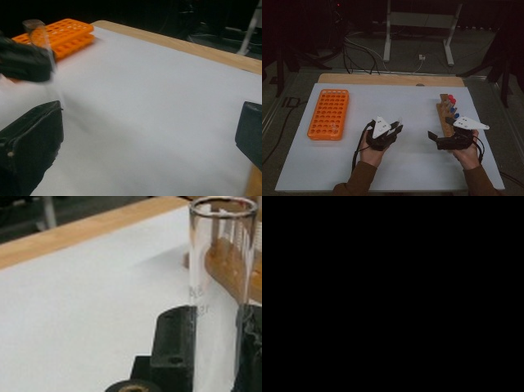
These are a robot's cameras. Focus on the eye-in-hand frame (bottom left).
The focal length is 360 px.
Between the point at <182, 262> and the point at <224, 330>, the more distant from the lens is the point at <182, 262>.
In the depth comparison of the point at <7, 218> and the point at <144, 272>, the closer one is the point at <144, 272>.
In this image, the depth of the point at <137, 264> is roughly 16 in.
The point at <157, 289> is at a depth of 14 in.
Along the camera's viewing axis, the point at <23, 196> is 88 in out.
